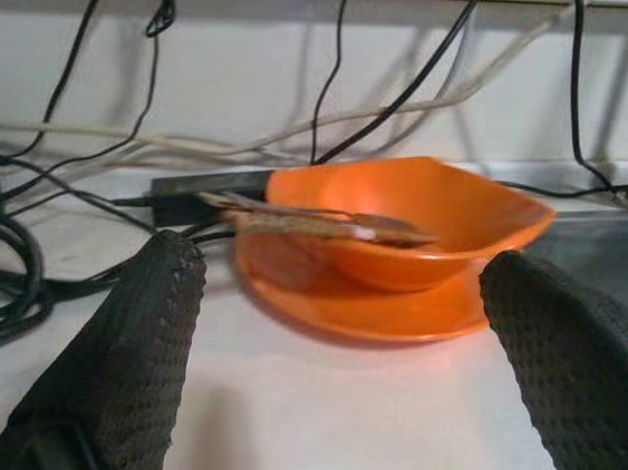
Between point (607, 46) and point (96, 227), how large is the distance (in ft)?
1.821

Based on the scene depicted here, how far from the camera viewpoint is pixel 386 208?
15.47 inches

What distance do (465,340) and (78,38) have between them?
408 millimetres

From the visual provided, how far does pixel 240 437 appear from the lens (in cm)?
20.7

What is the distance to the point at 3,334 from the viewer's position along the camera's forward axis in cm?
26.1

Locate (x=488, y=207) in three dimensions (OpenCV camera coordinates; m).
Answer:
(0.138, -0.022, 0.355)

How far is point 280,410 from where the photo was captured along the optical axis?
22.2 centimetres

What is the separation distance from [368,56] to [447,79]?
89 mm

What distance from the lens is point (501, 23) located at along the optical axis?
44.8 centimetres

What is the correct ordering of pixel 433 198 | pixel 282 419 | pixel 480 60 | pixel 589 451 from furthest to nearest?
pixel 480 60, pixel 433 198, pixel 282 419, pixel 589 451

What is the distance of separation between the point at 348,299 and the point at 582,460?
23.5 centimetres

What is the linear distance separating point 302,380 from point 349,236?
85 millimetres

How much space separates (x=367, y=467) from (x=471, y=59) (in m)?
0.416

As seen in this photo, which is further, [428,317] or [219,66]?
[219,66]

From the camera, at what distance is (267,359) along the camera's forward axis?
0.256 metres

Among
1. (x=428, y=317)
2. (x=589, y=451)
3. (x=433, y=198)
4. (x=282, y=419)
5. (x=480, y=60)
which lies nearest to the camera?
(x=589, y=451)

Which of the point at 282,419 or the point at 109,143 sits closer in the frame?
the point at 282,419

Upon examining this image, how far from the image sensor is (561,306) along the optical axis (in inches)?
2.96

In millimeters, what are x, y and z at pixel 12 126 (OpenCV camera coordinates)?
(-280, -101, 411)

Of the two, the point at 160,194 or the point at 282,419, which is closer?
the point at 282,419

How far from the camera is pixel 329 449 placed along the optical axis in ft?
0.663

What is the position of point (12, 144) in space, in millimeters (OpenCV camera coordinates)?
(-282, -85, 413)

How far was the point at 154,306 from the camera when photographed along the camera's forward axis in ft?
0.239
